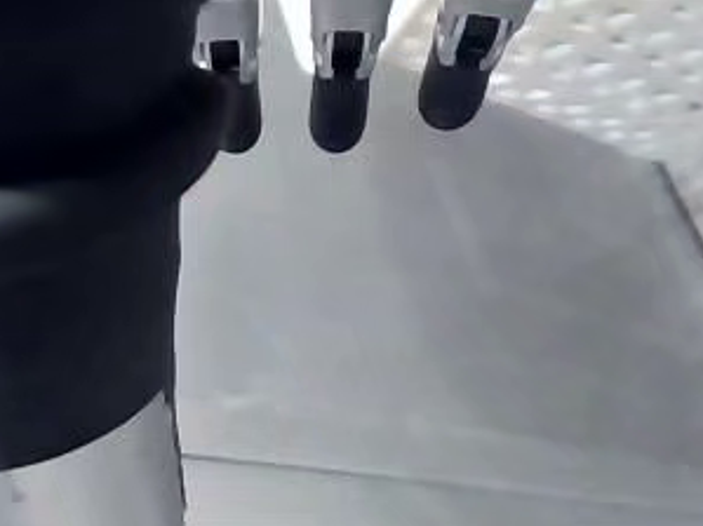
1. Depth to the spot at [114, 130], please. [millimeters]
60
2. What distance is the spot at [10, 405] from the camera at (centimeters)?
7.3
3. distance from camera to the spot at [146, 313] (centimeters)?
8.2
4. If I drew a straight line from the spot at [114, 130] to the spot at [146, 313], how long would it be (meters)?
0.029
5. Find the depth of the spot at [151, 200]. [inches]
2.8
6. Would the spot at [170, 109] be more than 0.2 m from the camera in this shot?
Nope
